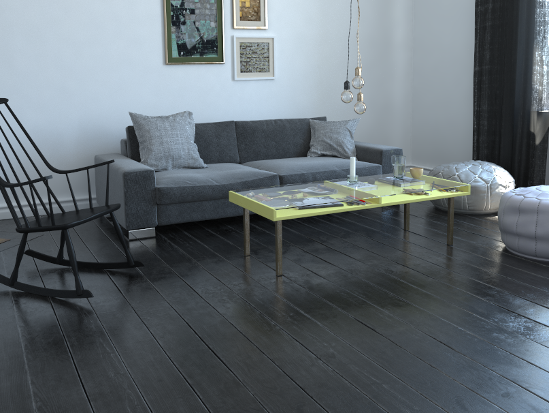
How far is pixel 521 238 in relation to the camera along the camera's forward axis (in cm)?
366

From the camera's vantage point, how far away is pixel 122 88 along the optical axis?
16.4 ft

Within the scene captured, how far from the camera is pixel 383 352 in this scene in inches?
97.4

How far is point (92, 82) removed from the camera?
4874mm

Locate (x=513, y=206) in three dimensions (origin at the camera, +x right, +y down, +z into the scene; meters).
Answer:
(1.44, 0.00, 3.67)

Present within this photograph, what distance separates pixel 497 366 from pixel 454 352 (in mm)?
176

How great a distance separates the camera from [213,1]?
5.22m

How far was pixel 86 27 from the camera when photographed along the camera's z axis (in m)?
4.77

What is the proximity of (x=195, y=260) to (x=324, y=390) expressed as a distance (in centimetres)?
165

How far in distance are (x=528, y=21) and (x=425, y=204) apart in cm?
171

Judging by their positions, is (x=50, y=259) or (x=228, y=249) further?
(x=228, y=249)

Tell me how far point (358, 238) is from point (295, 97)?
214cm

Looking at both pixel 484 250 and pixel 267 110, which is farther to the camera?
pixel 267 110

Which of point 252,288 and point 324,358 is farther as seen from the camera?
point 252,288

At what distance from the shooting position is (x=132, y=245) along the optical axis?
3986mm

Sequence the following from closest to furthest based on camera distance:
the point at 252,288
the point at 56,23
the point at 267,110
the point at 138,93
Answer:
the point at 252,288 → the point at 56,23 → the point at 138,93 → the point at 267,110

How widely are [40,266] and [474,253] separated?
2638 mm

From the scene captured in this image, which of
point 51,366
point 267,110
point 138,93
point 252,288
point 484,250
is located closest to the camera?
point 51,366

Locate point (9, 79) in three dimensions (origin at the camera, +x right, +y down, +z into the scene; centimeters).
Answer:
(-208, -100, 458)

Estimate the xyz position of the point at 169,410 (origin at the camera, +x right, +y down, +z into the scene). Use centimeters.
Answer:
(-35, 68, 206)

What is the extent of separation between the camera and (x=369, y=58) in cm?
611

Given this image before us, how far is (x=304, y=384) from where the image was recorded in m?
2.22

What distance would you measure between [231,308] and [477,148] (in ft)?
11.3
